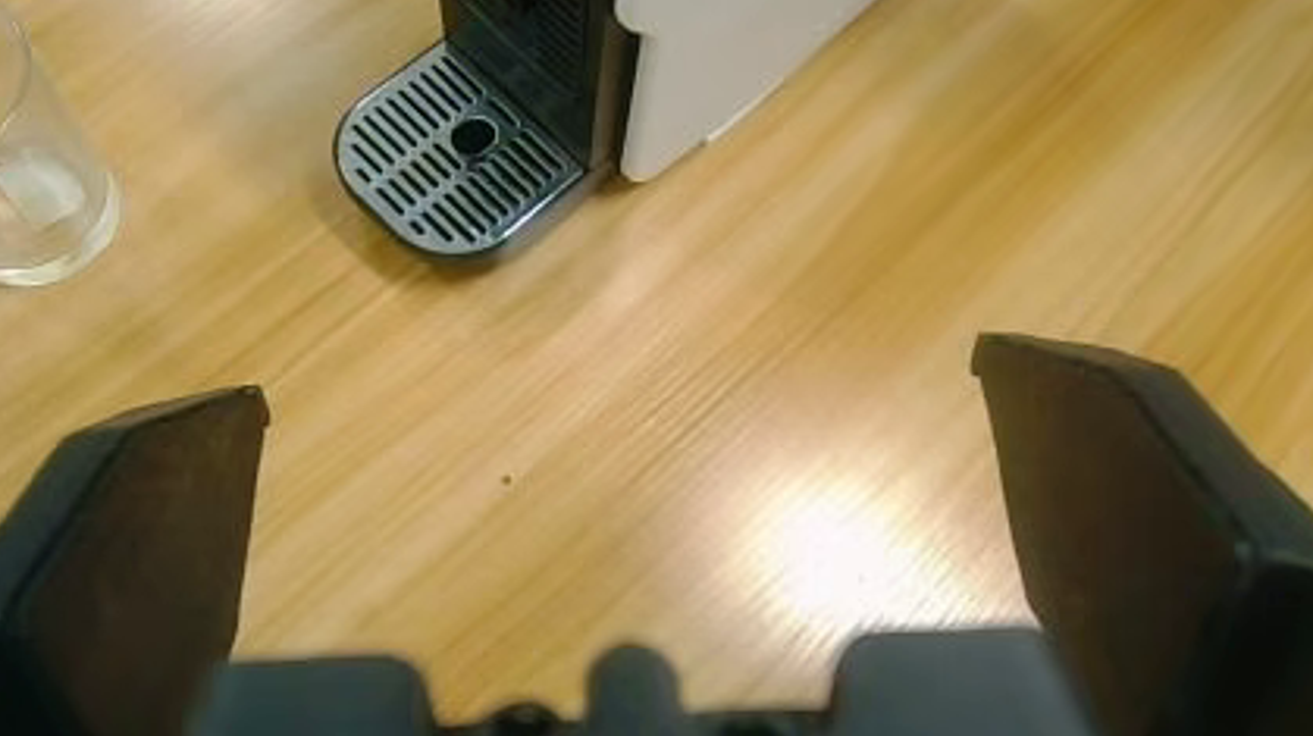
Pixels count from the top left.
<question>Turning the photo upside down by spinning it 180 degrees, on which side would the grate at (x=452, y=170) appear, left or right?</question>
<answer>right</answer>
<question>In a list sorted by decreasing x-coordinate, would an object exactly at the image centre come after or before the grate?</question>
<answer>before</answer>
